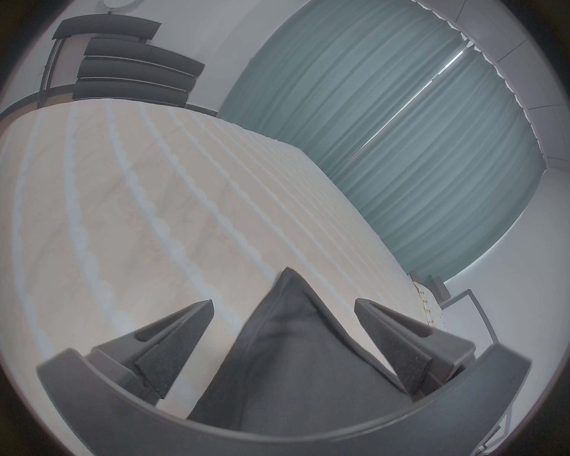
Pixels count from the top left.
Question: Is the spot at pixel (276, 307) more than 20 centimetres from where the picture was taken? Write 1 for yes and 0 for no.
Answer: 0

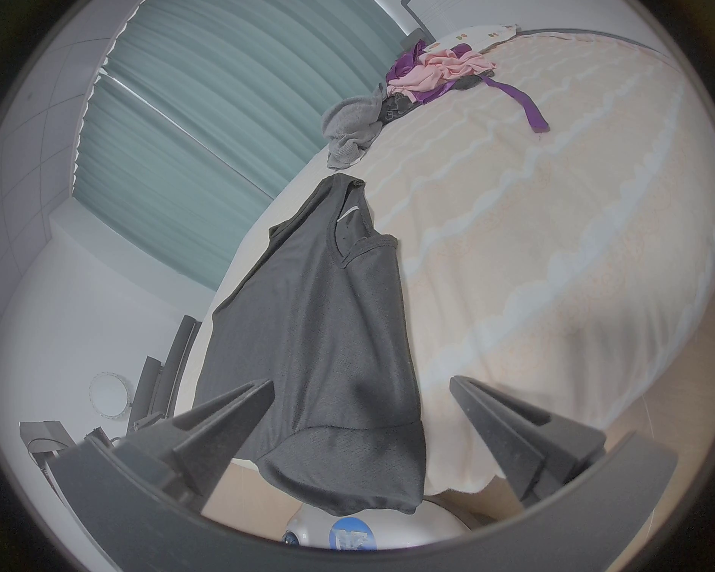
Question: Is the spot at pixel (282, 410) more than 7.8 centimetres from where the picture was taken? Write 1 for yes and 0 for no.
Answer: 1

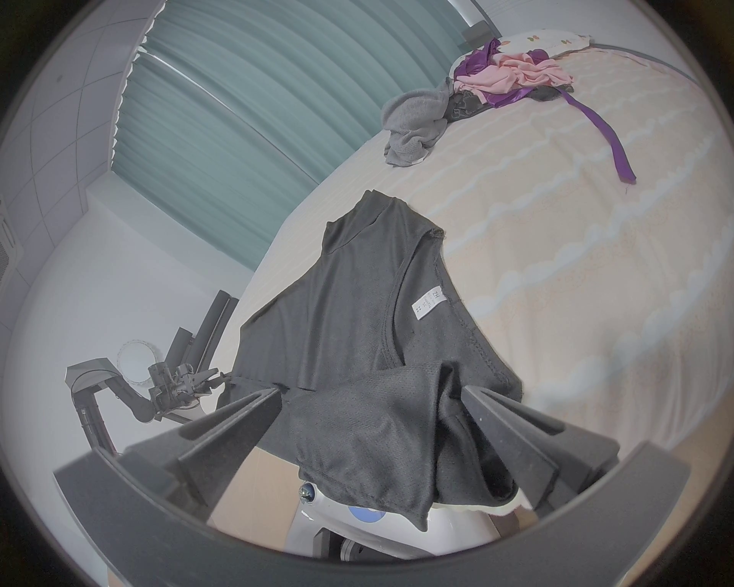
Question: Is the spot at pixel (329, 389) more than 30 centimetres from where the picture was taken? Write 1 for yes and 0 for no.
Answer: 0

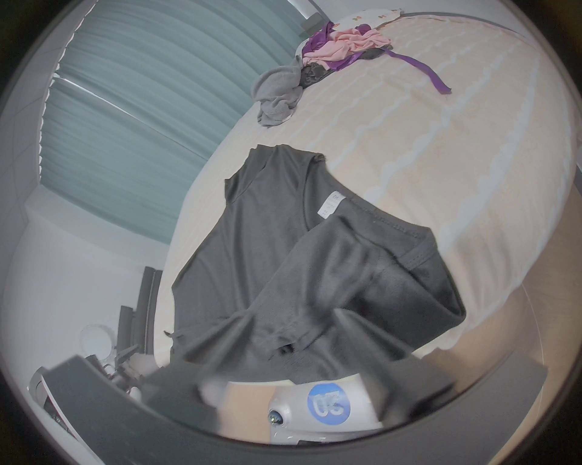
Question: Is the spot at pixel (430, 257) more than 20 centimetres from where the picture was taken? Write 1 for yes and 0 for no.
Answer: 0

